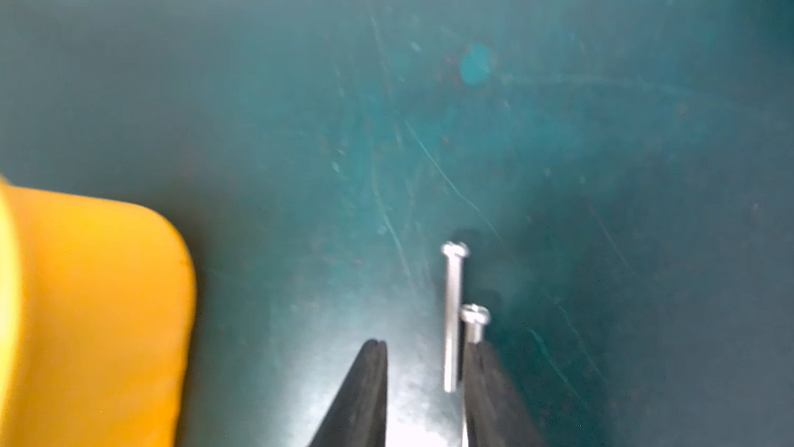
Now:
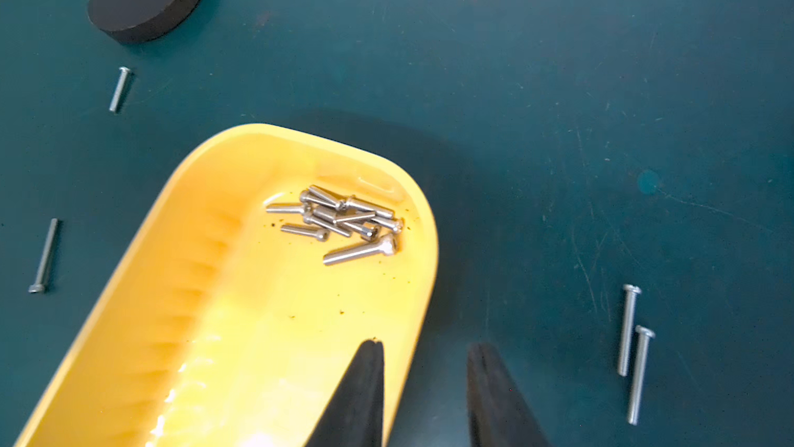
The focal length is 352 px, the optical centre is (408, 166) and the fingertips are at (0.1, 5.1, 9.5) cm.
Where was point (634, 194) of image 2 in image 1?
[458, 91]
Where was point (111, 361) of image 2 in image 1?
out of view
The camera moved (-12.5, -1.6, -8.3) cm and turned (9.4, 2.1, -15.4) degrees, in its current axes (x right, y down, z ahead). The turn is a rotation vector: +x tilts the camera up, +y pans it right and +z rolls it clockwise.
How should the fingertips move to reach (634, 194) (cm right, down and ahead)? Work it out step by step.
Match in image 1: (458, 91)
Lens distortion: small
With the camera's turn undone = (458, 91) rotated by (-9.4, -2.1, 15.4) degrees = (454, 163)
Shift in x = 454 - 634 = -180 px
Pixels from centre = 454 - 408 = 46 px
Depth = (focal length * move right - pixels from centre * move ahead) / shift = (352 * (-12.5) - 46 * (-8.3)) / (-180) = (-4400 - (-381.8)) / (-180) = -4018.2 / (-180) = 22.3 cm
Right of the camera = (x - centre x) * depth / focal length = (634 - 408) * 22.3 / 352 = 14.3 cm
Down from the camera = (y - centre y) * depth / focal length = (194 - 166) * 22.3 / 352 = 1.8 cm
From the fingertips = (right, down, depth) - fingertips = (14.3, 1.8, 22.3) - (0.1, 5.1, 9.5) = (14.2, -3.3, 12.8) cm
Is that point where the fingertips would close? no
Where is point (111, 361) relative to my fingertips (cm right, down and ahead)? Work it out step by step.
Match in image 1: out of view, so can't triangulate
Depth by eye ~ 20.0 cm
Right of the camera ~ -17.0 cm
Down from the camera ~ 10.3 cm
From the fingertips = (right, down, depth) - fingertips = (-17.0, 10.3, 20.0) - (0.1, 5.1, 9.5) = (-17.1, 5.2, 10.5) cm
Is that point where the fingertips would close? no
